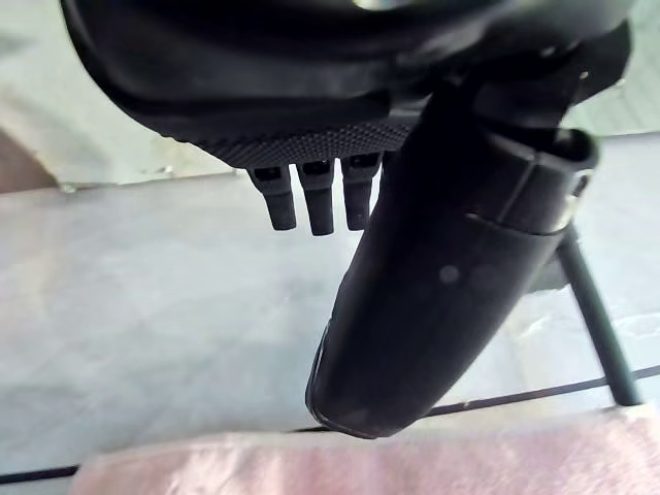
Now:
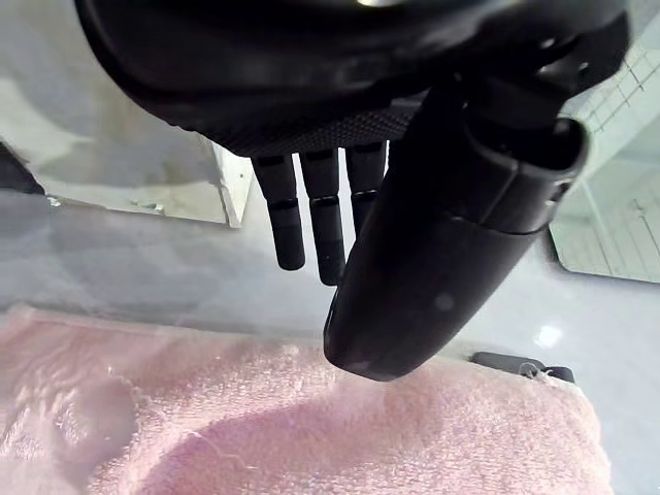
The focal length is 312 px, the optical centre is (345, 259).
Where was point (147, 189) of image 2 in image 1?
[155, 149]
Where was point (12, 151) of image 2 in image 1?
[21, 144]
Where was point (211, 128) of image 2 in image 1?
on the gripper
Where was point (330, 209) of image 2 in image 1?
moved
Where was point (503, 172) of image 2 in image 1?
on the gripper
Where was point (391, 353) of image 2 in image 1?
on the gripper
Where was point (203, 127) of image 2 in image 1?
on the gripper
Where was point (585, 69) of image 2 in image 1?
on the gripper
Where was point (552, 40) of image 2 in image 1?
on the gripper
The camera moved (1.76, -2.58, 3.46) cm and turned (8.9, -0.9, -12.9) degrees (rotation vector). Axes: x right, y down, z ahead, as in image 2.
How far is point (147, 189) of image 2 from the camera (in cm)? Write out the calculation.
Match in image 1: (155, 149)
Lens distortion: small
With the camera's turn undone = (155, 149) rotated by (-8.9, 0.9, 12.9) degrees = (193, 165)
Shift in x = 193 − 147 = 46 px
Pixels from centre = 193 − 345 = -152 px
Depth = (focal length × move right − pixels from centre × move ahead) / shift = (312 × 1.76 − (-152) × 3.46) / 46 = (549.12 − (-525.92)) / 46 = 1075.04 / 46 = 23.4 cm
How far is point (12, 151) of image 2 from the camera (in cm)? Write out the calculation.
Match in image 1: (21, 144)
Lens distortion: small
With the camera's turn undone = (21, 144) rotated by (-8.9, 0.9, 12.9) degrees = (75, 135)
Shift in x = 75 − 12 = 63 px
Pixels from centre = 75 − 345 = -270 px
Depth = (focal length × move right − pixels from centre × move ahead) / shift = (312 × 1.76 − (-270) × 3.46) / 63 = (549.12 − (-934.2)) / 63 = 1483.32 / 63 = 23.5 cm
